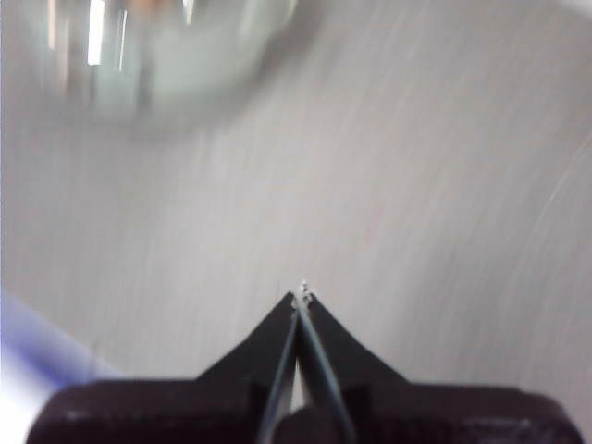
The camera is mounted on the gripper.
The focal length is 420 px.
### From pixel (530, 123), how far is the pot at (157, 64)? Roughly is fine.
Approximately 48 centimeters.

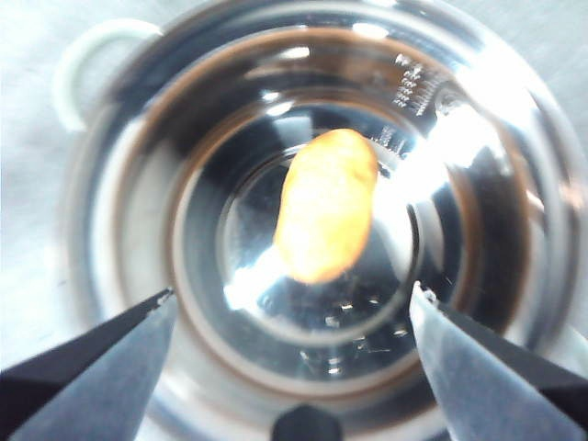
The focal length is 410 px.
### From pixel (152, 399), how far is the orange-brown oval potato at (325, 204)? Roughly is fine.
Approximately 12 centimeters.

